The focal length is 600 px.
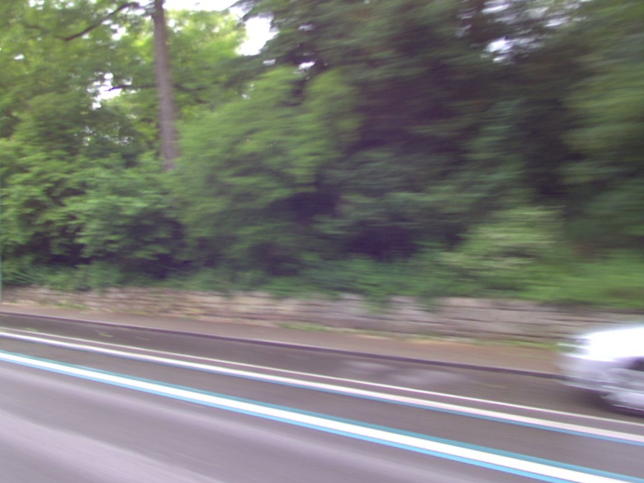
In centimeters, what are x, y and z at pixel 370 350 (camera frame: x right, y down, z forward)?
(85, 191, 1111)

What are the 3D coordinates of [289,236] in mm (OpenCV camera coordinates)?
(-798, -97, 14162)

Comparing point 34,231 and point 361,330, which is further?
point 34,231

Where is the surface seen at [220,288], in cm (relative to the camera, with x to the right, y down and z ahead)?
(-265, 119, 1553)

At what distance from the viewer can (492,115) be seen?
1469cm

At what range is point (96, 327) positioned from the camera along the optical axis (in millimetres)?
14773

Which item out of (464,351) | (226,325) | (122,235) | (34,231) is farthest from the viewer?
(34,231)

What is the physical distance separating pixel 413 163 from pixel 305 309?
155 inches

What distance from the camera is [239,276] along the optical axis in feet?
52.7

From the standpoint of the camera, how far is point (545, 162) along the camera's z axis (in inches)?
666

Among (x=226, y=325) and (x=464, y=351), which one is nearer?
(x=464, y=351)

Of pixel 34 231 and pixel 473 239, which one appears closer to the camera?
pixel 473 239

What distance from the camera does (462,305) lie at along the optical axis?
11955mm

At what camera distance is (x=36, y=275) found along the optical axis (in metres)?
20.4

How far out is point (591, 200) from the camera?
1492 centimetres

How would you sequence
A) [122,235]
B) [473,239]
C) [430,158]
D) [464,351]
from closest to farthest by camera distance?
[464,351]
[473,239]
[430,158]
[122,235]

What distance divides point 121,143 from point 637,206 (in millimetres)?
21722

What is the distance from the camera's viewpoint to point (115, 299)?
17.8 meters

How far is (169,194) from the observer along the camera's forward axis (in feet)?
51.9

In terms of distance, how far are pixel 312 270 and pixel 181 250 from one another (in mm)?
5080

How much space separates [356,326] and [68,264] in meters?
13.9

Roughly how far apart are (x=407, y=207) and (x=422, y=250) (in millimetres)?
1040

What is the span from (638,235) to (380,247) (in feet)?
19.1
